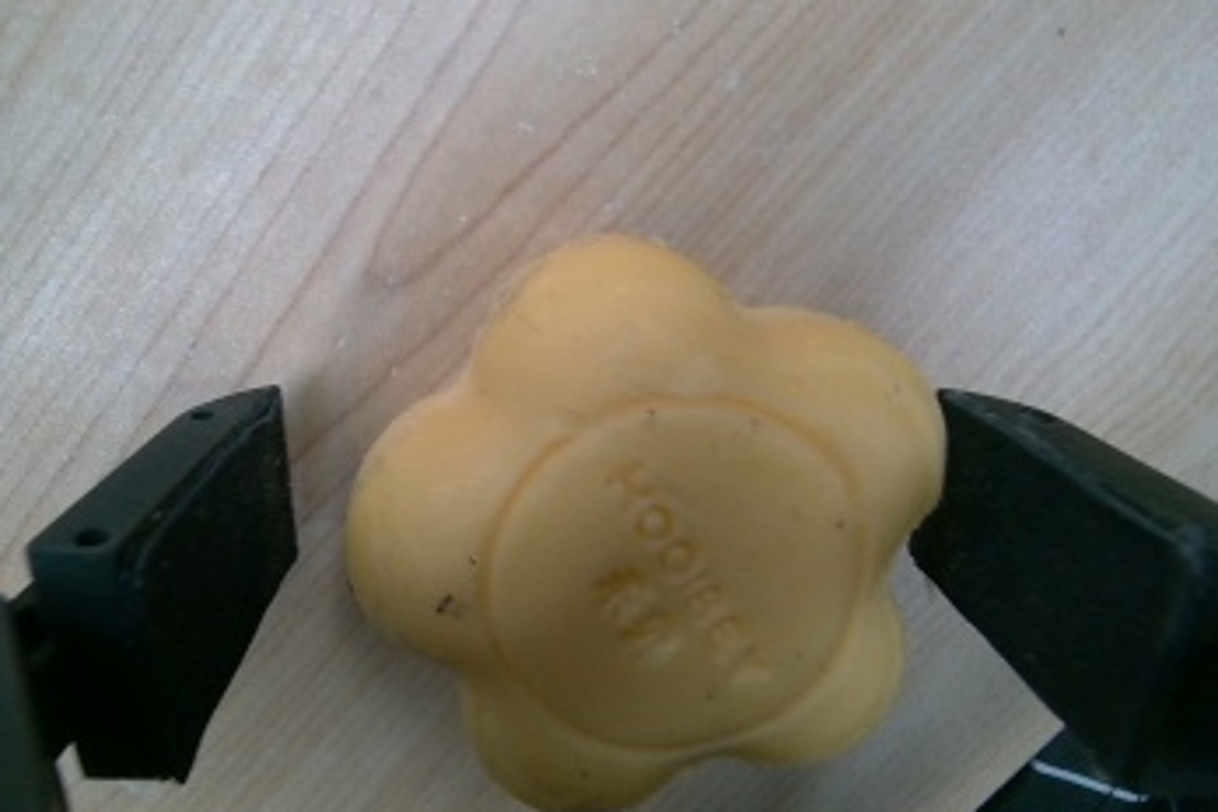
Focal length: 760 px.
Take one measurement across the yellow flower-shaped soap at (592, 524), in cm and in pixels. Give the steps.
Physical size ≈ 5.9 cm
Edges: (384, 441), (901, 648)
Apparent size = √((901 - 384)² + (648 - 441)²) = 557 px
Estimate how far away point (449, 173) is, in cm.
9.7
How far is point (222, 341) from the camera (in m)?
0.101
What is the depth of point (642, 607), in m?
0.075
